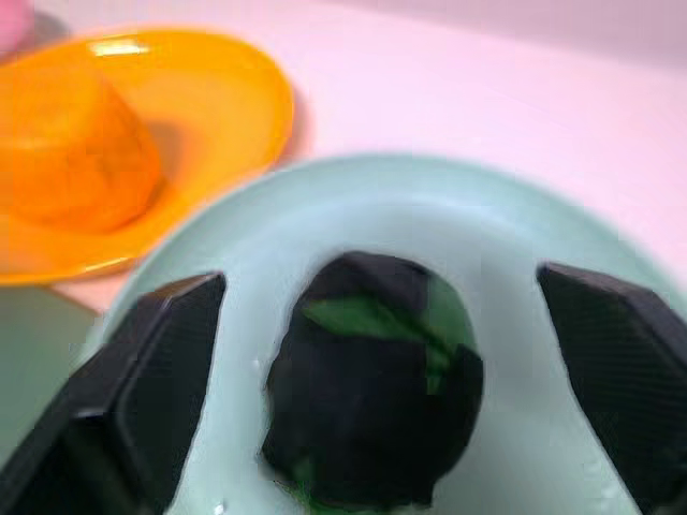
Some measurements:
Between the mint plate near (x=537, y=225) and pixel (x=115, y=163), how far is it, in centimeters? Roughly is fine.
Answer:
About 17 cm.
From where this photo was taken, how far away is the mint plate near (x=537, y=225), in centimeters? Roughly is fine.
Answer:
Approximately 17 cm.
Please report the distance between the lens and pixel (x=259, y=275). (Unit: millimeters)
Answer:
165 mm from the camera.
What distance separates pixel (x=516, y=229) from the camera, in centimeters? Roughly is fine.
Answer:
The camera is 17 cm from pixel (x=516, y=229).
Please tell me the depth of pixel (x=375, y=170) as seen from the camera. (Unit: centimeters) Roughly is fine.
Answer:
Depth: 19 cm.
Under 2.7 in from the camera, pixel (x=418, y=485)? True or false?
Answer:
False
